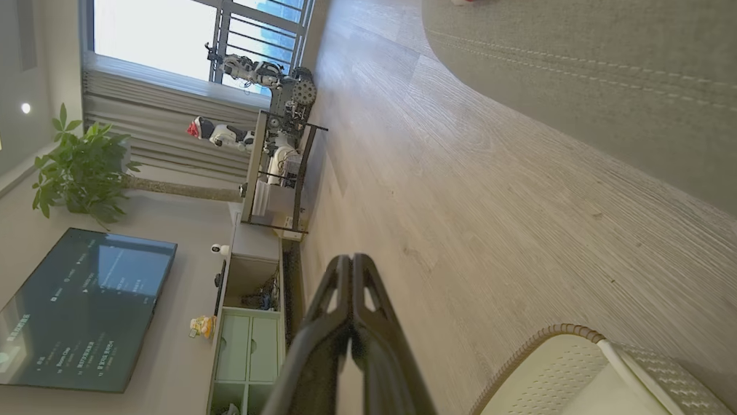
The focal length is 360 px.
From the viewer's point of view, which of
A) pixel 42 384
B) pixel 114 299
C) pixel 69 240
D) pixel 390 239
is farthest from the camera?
pixel 69 240

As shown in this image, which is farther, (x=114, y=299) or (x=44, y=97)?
(x=44, y=97)

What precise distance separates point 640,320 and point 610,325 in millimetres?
40

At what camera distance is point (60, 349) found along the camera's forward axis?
178.4 centimetres

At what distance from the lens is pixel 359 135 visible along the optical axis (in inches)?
68.05

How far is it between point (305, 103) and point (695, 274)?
120.09 inches

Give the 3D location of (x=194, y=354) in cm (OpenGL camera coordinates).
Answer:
(-100.1, -84.7, -201.6)

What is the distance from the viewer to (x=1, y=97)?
2.634 metres

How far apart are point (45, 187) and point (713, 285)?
3915 millimetres

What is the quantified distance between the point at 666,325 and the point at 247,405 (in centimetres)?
162.0

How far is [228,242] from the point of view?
2.867m

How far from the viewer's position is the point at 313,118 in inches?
119.79

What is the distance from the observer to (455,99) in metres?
0.958

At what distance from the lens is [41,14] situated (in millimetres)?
2858

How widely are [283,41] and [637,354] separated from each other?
3854 millimetres

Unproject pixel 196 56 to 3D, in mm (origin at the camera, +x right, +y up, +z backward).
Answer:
(-1714, 1507, -3488)

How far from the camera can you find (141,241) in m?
2.578

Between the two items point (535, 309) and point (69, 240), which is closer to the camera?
point (535, 309)

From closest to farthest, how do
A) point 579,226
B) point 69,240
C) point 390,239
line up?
point 579,226, point 390,239, point 69,240

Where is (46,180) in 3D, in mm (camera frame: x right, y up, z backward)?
(-2758, 227, -2886)

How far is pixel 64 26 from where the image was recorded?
9.676 ft

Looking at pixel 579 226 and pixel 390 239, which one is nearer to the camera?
pixel 579 226

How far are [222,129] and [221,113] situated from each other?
39.8 cm
